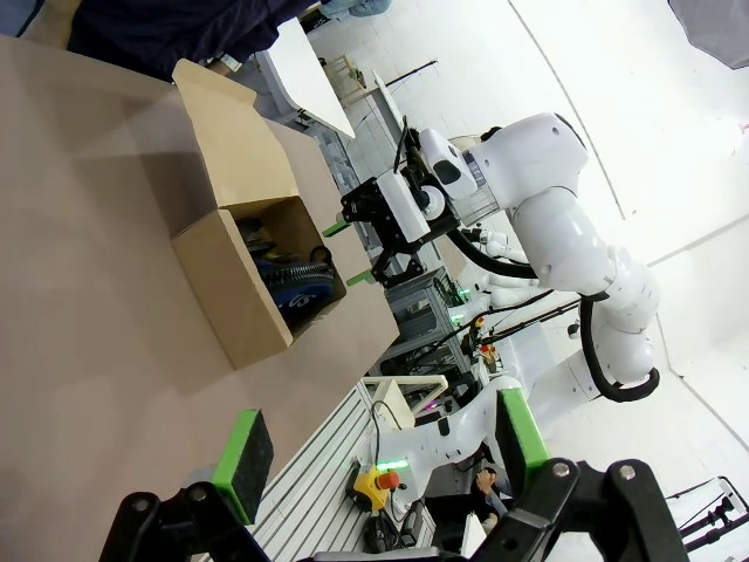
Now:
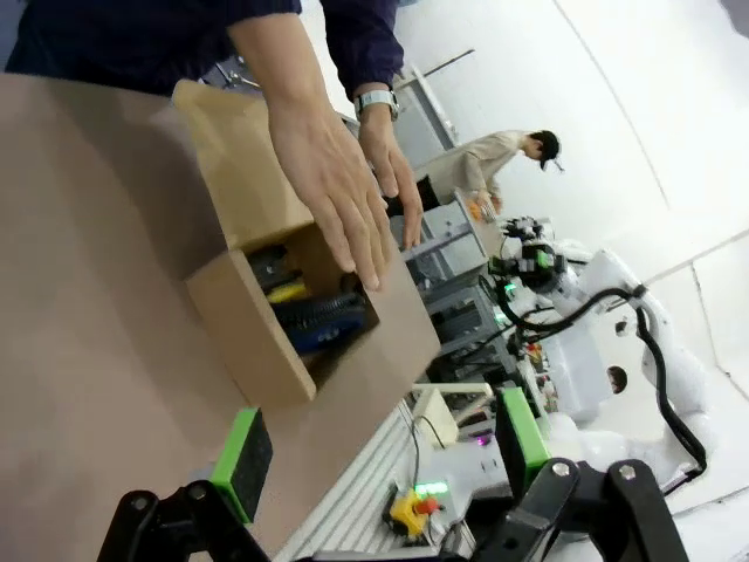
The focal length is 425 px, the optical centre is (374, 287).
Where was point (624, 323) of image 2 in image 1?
[576, 326]
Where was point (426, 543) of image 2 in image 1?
[389, 522]
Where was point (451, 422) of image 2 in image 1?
[407, 411]
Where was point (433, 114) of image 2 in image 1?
[394, 121]
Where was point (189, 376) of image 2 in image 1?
[175, 323]
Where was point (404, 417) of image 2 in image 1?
[364, 400]
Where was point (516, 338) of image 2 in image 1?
[470, 340]
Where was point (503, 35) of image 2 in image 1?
[466, 47]
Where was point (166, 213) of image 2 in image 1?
[158, 178]
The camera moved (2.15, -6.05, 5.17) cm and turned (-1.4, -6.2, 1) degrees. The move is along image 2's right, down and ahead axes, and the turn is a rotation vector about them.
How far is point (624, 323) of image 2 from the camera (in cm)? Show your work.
Same point in image 1: (576, 326)
Lens distortion: too large to triangulate
Depth ≈ 262.9 cm
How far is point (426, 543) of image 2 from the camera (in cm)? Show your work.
Same point in image 1: (389, 522)
Lens distortion: too large to triangulate
Depth ≈ 84.1 cm
